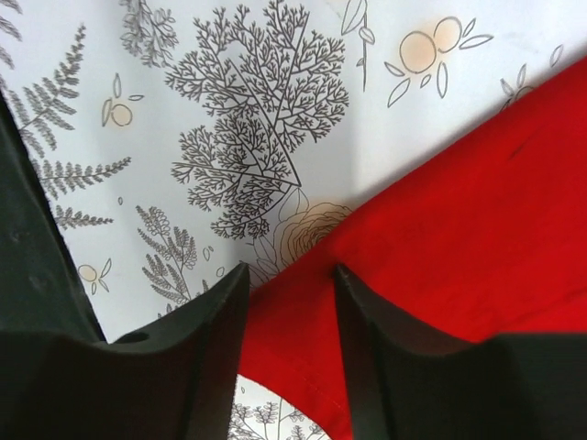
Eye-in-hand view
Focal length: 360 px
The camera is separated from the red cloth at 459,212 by 13.8 cm.
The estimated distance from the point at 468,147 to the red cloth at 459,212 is 2.5 cm.
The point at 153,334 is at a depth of 7.6 cm.
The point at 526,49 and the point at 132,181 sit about 14.3 cm from each other.
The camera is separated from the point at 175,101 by 12.2 cm.
